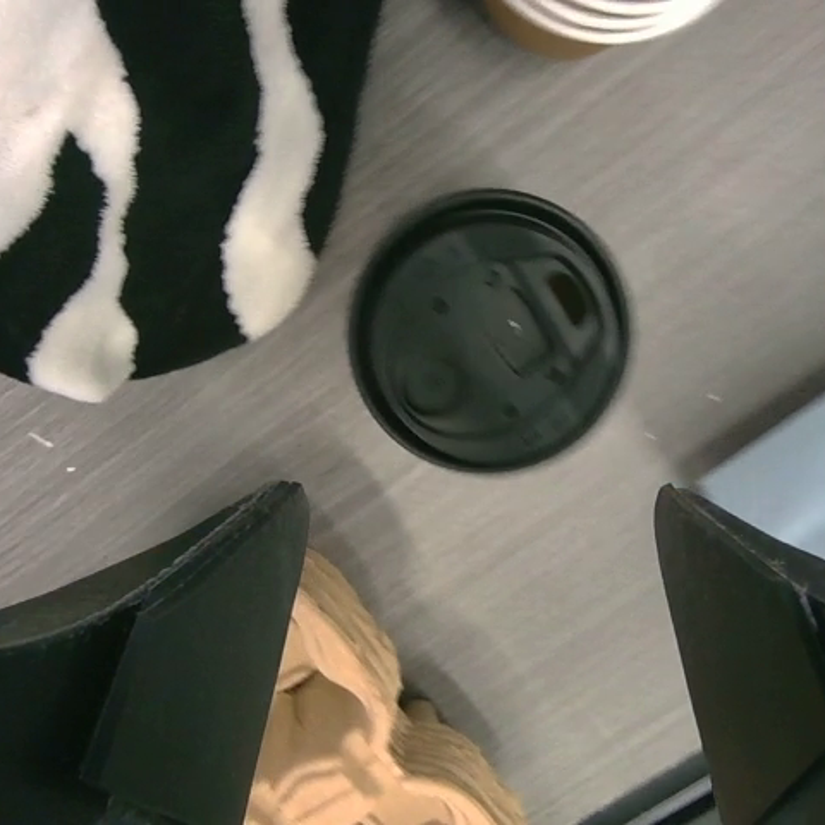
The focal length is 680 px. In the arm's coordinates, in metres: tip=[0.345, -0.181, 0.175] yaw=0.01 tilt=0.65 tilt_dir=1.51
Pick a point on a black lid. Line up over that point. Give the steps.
Black lid: pixel (490, 330)
Spot straight below the gripper: (471, 434)
Offset right in the image ≈ 0.005 m
Offset up in the image ≈ 0.031 m
Image right, in the arm's axes = (cos(yaw), sin(yaw)) = (cos(0.01), sin(0.01)) = (1.000, 0.010)
Image up, in the arm's axes = (-sin(yaw), cos(yaw)) = (-0.010, 1.000)
Move = offset right × image right + offset up × image up = 0.005 × (1.000, 0.010) + 0.031 × (-0.010, 1.000) = (0.005, 0.031) m
Goal = tip + move = (0.345, -0.181) + (0.005, 0.031) = (0.350, -0.150) m
Length of the move = √(0.005² + 0.031²) = 0.031 m
Lined up already (within 0.02 m)? 0.031 ≥ 0.02, so no
